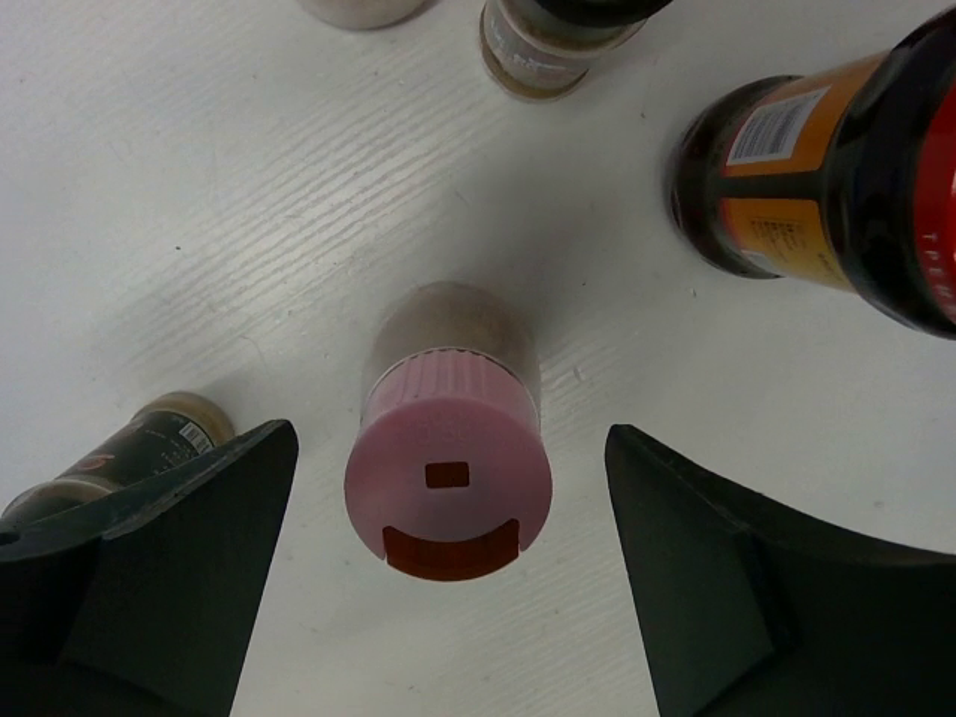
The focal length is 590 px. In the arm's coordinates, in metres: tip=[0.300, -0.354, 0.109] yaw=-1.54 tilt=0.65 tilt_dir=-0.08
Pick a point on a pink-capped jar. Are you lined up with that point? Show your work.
Pink-capped jar: pixel (448, 471)
Where the gripper would land if lowered vertically: (450, 434)
Error right in the image ≈ -0.002 m
Error up in the image ≈ 0.000 m
Image right, in the arm's axes = (cos(yaw), sin(yaw)) = (cos(-1.54), sin(-1.54)) = (0.031, -1.000)
Image up, in the arm's axes = (-sin(yaw), cos(yaw)) = (1.000, 0.031)
Move = error right × image right + error up × image up = -0.002 × (0.031, -1.000) + 0.000 × (1.000, 0.031) = (0.000, 0.002) m
New position = tip + move = (0.300, -0.354) + (0.000, 0.002) = (0.300, -0.352) m
Length of the move = √(0.000² + 0.002²) = 0.002 m
Lined up (within 0.02 m)? 0.002 < 0.02, so yes
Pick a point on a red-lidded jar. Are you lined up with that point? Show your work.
Red-lidded jar: pixel (837, 165)
Where the gripper would land if lowered vertically: (450, 434)
Error right in the image ≈ 0.076 m
Error up in the image ≈ 0.064 m
Image right, in the arm's axes = (cos(yaw), sin(yaw)) = (cos(-1.54), sin(-1.54)) = (0.031, -1.000)
Image up, in the arm's axes = (-sin(yaw), cos(yaw)) = (1.000, 0.031)
Move = error right × image right + error up × image up = 0.076 × (0.031, -1.000) + 0.064 × (1.000, 0.031) = (0.066, -0.074) m
New position = tip + move = (0.300, -0.354) + (0.066, -0.074) = (0.366, -0.428) m
Length of the move = √(0.066² + (-0.074)²) = 0.099 m
Lined up (within 0.02 m)? 0.099 ≥ 0.02, so no
